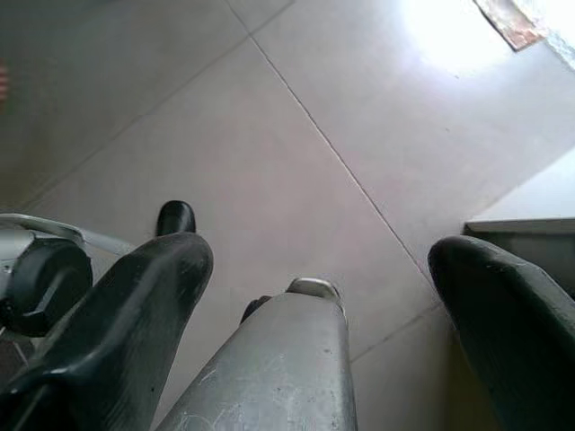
How far off is point x=139, y=288 from whoever took this picture? Use centimetres. No need to be exact. Say it as you would aloud. Seven centimetres
Point x=298, y=350 is less than 20 centimetres from camera, true? Write 1 for yes and 0 for no. 1
How far away from the viewer does point x=302, y=180 sit? Use centimetres. No need to be exact. Say it as you would aloud. Sixty-six centimetres
From the camera, how far is point x=387, y=148? Use centimetres. No need to be exact. Say it as you would aloud. Sixty-five centimetres
Length of the straight line joining point x=139, y=288 and point x=387, y=148? Use centimetres. No need to be exact. Say it as you would aloud. Sixty-three centimetres
